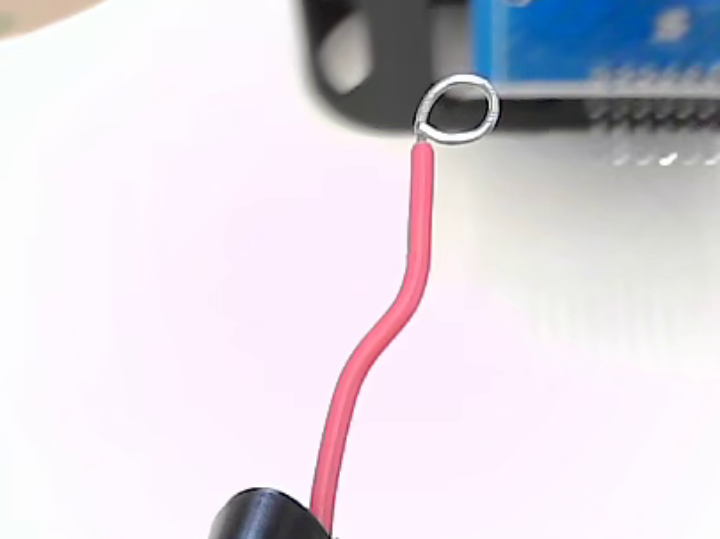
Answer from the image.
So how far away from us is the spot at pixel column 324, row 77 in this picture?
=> 38.0cm.
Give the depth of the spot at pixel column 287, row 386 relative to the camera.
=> Looks like 33.0cm.
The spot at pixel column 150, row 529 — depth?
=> 31.1cm.
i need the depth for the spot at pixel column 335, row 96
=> Looks like 37.6cm.
